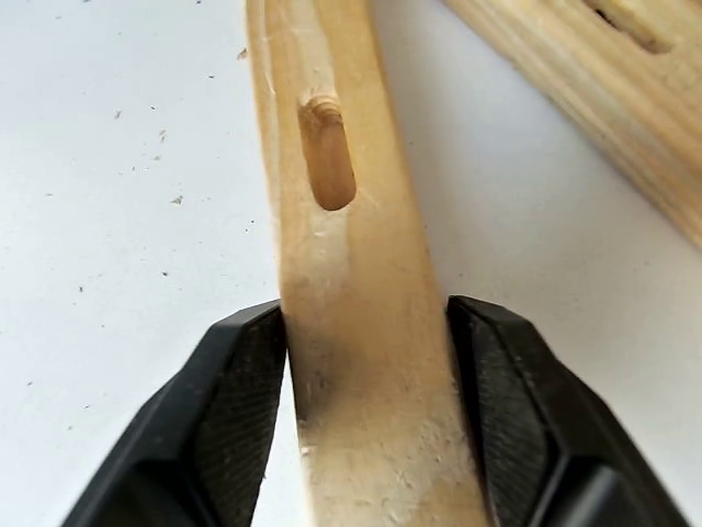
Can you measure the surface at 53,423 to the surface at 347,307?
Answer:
Straight line: 11.8 centimeters.
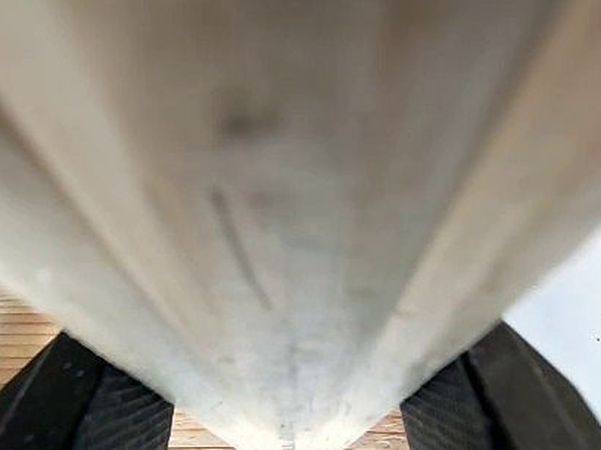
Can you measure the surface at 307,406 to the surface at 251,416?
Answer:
Straight line: 1.1 centimeters.
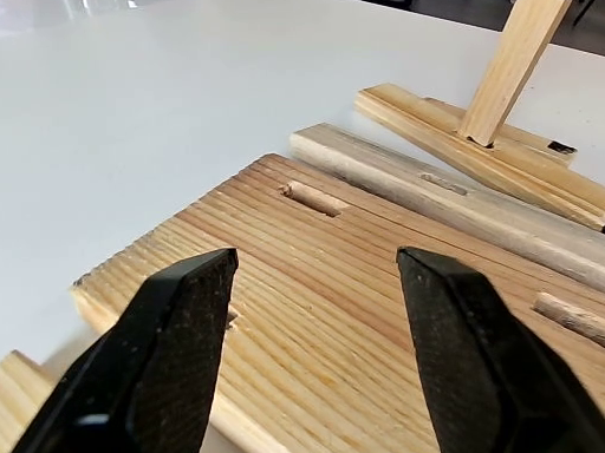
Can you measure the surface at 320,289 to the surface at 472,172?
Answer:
Straight line: 16.2 centimeters.
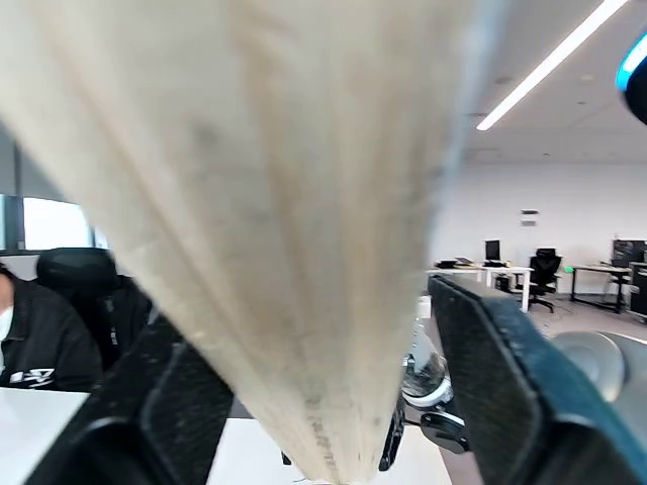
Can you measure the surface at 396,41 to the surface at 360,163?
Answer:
Straight line: 1.2 centimeters.
